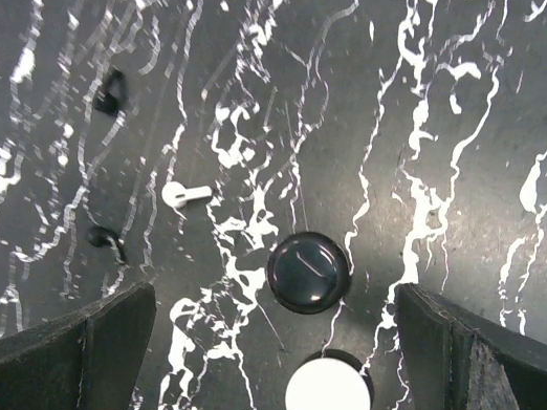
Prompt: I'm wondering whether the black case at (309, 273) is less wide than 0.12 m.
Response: Yes

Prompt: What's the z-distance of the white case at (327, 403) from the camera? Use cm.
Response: I'd say 24 cm.

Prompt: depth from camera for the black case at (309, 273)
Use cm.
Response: Around 24 cm.

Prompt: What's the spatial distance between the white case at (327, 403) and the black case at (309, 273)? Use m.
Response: About 0.08 m, straight-line.

